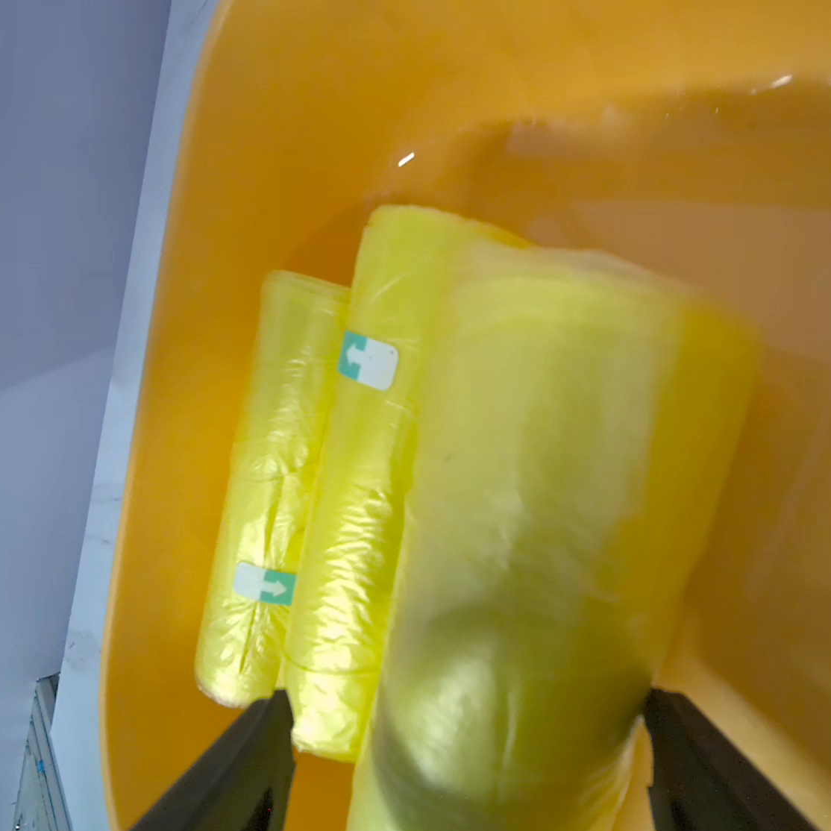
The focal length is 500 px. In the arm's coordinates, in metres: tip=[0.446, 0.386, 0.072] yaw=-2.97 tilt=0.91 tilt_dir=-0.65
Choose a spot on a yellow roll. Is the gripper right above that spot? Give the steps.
Yellow roll: at (546, 503)
Going straight down, the gripper lands at: (465, 724)
Offset right in the picture ≈ 0.023 m
Offset up in the picture ≈ 0.038 m
Picture right, in the arm's axes = (cos(yaw), sin(yaw)) = (cos(-2.97), sin(-2.97)) = (-0.985, -0.171)
Picture up, in the arm's axes = (-sin(yaw), cos(yaw)) = (0.171, -0.985)
Move = offset right · picture right + offset up · picture up = 0.023 · (-0.985, -0.171) + 0.038 · (0.171, -0.985) = (-0.016, -0.041) m
Goal = tip + move = (0.446, 0.386) + (-0.016, -0.041) = (0.430, 0.345) m
Distance to move = √((-0.016)² + (-0.041)²) = 0.044 m
Lined up (within 0.02 m)? 0.044 ≥ 0.02, so no
